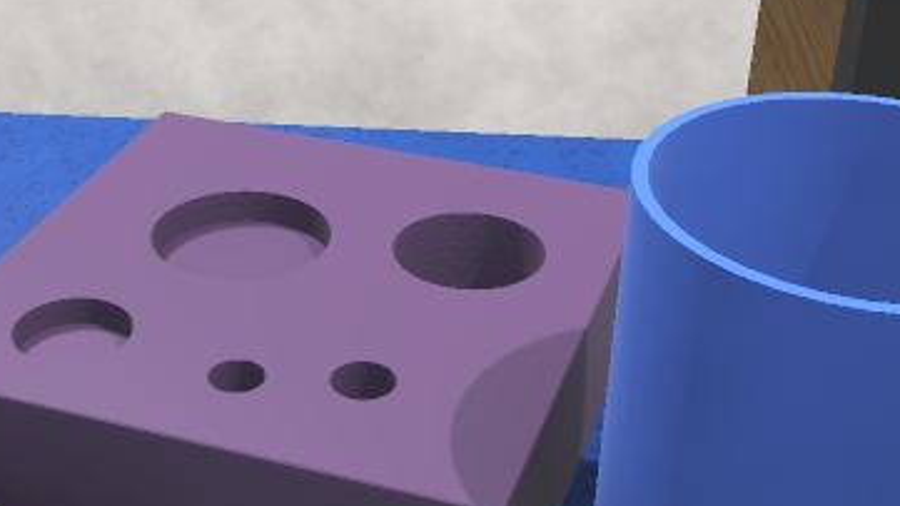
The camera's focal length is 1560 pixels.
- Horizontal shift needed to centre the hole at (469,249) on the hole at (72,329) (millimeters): 104
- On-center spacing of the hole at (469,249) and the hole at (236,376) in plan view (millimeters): 81
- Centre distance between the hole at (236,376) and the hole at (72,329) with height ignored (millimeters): 44
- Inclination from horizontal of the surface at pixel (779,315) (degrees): 90
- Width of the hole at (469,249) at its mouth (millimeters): 40
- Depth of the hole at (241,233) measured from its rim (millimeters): 9
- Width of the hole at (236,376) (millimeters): 13
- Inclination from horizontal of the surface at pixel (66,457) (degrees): 90
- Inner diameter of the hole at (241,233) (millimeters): 47
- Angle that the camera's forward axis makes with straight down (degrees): 60
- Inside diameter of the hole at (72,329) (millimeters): 29
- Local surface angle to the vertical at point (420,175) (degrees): 90
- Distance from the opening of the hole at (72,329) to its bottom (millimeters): 7
